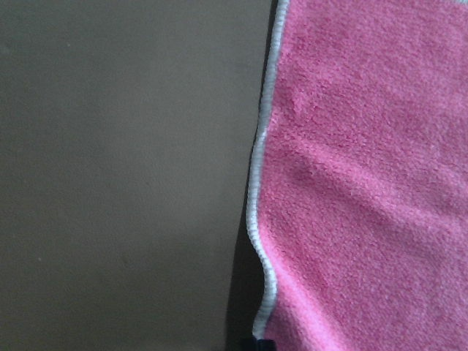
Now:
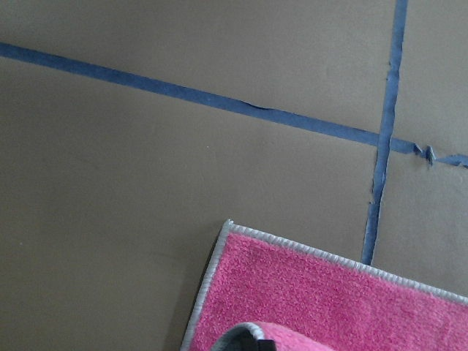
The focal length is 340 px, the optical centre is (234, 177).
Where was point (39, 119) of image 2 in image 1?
out of view
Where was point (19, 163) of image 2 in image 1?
out of view
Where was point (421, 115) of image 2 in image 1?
out of view
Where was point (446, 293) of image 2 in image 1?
out of view
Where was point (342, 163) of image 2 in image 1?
out of view
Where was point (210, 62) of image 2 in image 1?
out of view
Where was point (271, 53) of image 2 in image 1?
out of view
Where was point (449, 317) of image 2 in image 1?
out of view
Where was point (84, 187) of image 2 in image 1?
out of view
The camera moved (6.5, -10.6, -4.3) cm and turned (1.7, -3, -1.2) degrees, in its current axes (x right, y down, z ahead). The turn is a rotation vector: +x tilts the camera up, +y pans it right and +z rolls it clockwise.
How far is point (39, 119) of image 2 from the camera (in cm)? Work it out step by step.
In image 1: out of view, so can't triangulate
Depth by eye ≈ 23.9 cm
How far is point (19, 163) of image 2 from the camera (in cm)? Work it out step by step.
In image 1: out of view, so can't triangulate
Depth by eye ≈ 23.3 cm
